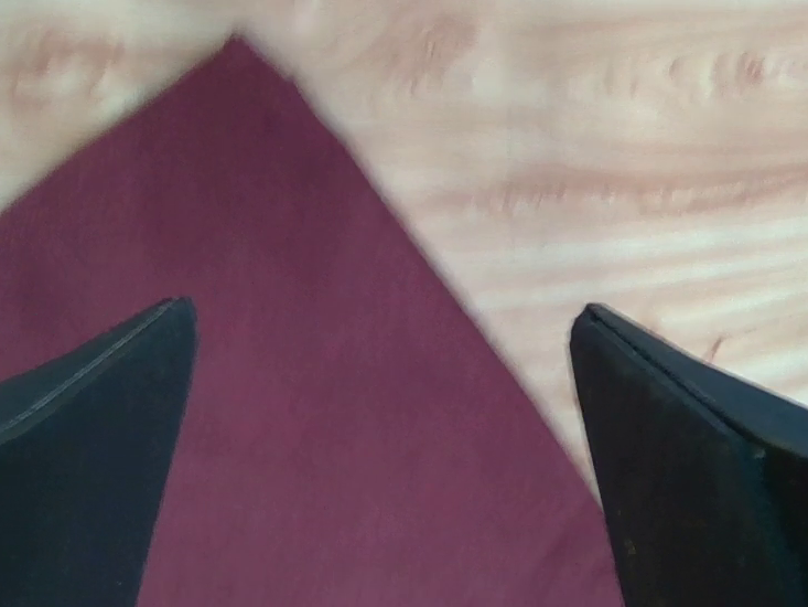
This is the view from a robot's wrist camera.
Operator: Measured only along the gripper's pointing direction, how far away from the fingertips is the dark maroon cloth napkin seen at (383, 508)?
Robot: 0.8 cm
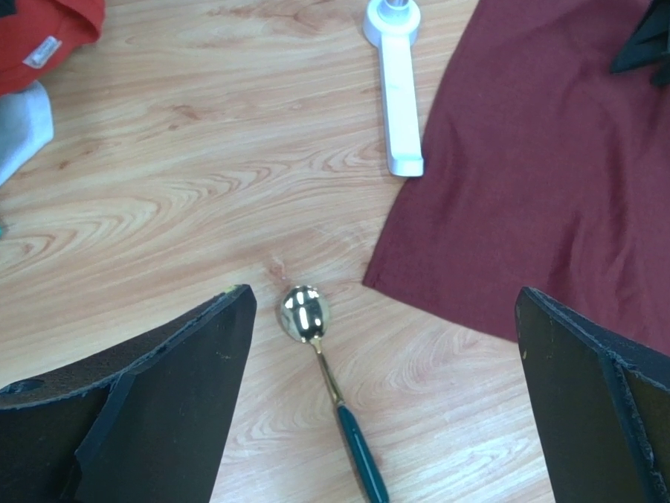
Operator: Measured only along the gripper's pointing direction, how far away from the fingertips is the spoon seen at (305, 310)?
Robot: 12.2 cm
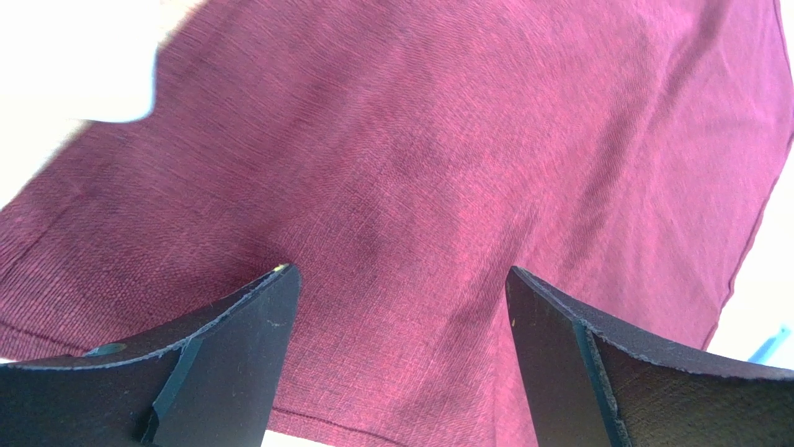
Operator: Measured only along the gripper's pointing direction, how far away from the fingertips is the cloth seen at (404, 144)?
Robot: 5.7 cm
